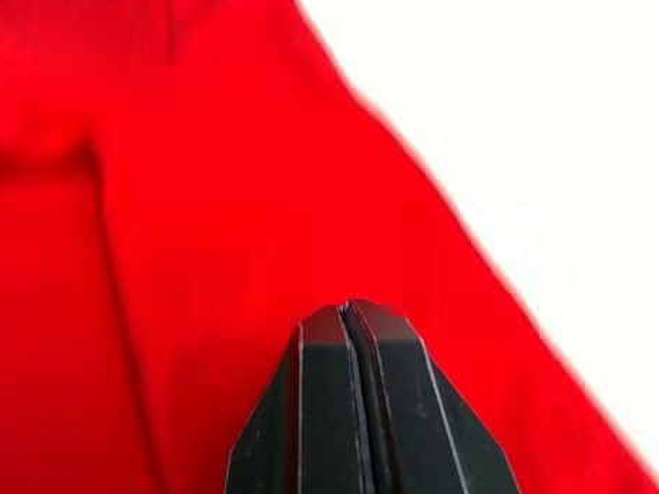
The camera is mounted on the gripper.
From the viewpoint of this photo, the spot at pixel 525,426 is 10.7 cm away.
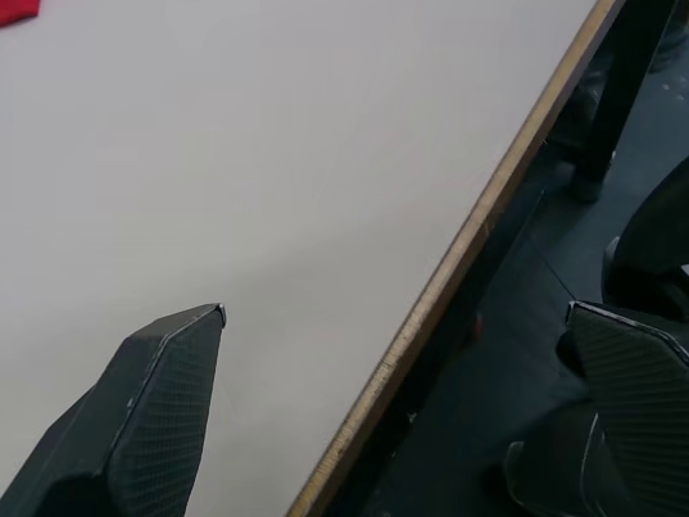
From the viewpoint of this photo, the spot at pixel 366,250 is 15.7 cm away.
